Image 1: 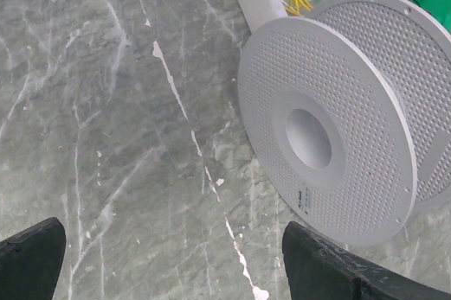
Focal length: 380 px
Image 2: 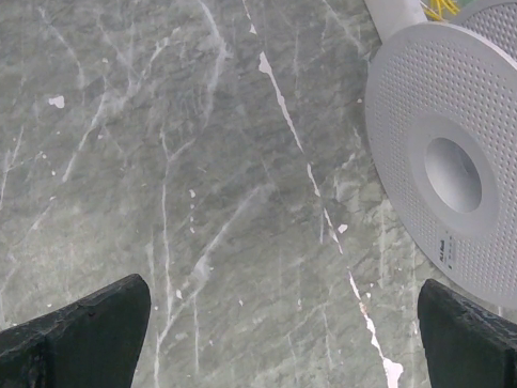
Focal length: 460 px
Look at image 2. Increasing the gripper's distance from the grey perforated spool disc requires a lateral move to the left.
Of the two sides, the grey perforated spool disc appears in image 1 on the right.
